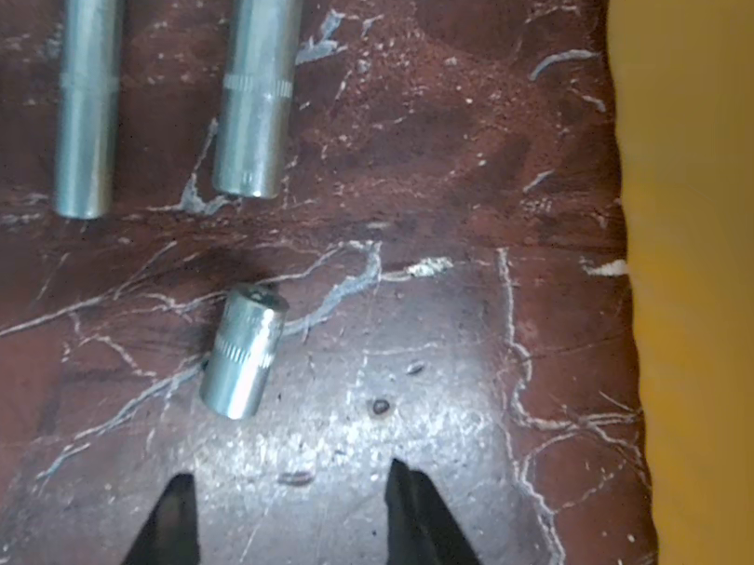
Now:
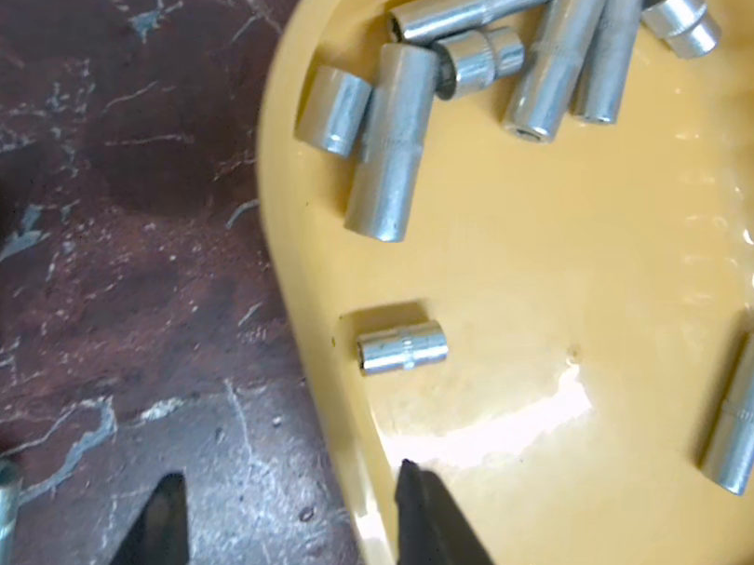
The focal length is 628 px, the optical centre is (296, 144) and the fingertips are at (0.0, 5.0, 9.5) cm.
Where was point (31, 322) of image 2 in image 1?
[312, 142]
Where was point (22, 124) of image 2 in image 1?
out of view
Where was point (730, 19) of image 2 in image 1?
out of view
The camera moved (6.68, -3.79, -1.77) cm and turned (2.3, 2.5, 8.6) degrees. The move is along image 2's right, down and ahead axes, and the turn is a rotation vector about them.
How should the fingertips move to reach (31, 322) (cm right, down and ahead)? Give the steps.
Match in image 1: (312, 142)
Lens distortion: small
With the camera's turn undone = (312, 142) rotated by (-2.3, -2.5, -8.6) degrees = (286, 167)
Disparity in x = 286 − 31 = 255 px
Pixels from centre = 286 − 296 = -10 px
Depth = (focal length × move right − pixels from centre × move ahead) / disparity = (628 × 6.68 − (-10) × (-1.77)) / 255 = (4195.04 − 17.7) / 255 = 4177.34 / 255 = 16.4 cm
Right of the camera ≈ -6.9 cm
Down from the camera ≈ 4.4 cm
Offset = (right, down, depth) − fingertips = (-6.9, 4.4, 16.4) − (0.0, 5.0, 9.5) = (-6.9, -0.6, 6.9) cm
Between the fingers? no
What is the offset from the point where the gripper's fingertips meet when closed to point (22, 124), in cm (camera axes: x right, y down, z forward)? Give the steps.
Match in image 1: out of view, so can't triangulate
Depth by eye ≈ 16.1 cm
Right of the camera = (x − centre x) × depth / focal length = (22 − 296) × 16.1 / 628 = -7.0 cm
Down from the camera = (y − centre y) × depth / focal length = (124 − 144) × 16.1 / 628 = -0.5 cm
Offset = (right, down, depth) − fingertips = (-7.0, -0.5, 16.1) − (0.0, 5.0, 9.5) = (-7.0, -5.5, 6.6) cm
Between the fingers? no
